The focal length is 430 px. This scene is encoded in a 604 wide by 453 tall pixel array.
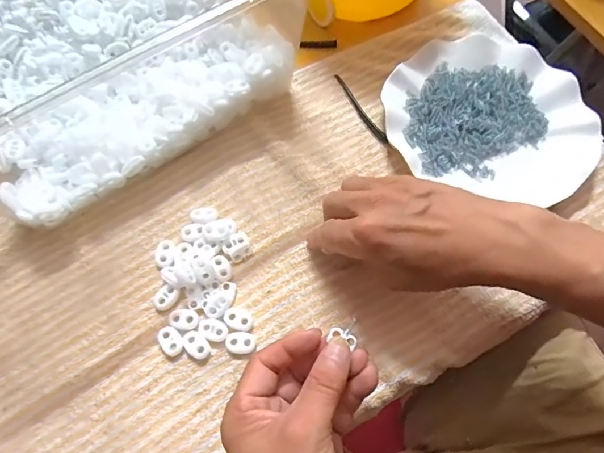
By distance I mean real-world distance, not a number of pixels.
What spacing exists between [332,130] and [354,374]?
0.225 metres

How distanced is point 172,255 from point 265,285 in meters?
0.079

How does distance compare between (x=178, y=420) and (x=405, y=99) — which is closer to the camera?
(x=178, y=420)

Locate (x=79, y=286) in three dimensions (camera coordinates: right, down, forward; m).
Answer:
(-0.177, 0.048, 0.339)

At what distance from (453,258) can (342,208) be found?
8.5 centimetres

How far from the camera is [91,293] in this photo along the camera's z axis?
0.336m

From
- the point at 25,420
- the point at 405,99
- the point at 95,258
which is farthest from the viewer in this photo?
the point at 405,99

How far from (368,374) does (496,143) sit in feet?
0.795

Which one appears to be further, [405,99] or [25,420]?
[405,99]

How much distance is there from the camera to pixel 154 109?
363 mm

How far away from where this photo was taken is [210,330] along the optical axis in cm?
32.0

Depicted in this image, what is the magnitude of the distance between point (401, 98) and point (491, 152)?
9.5 centimetres

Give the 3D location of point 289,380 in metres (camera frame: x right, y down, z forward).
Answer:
(-0.009, 0.103, 0.284)

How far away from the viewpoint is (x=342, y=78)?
1.385 ft

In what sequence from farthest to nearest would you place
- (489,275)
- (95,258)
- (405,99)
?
(405,99) → (95,258) → (489,275)

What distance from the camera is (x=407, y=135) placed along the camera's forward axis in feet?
1.238

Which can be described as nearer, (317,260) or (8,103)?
(317,260)

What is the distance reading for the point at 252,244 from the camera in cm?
35.3

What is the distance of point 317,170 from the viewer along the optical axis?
380 millimetres

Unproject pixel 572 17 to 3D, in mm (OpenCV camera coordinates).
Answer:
(308, -238, 485)

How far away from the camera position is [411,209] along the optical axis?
0.276 m

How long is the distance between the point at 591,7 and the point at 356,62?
10.81 inches

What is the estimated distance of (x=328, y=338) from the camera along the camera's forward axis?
0.274 meters
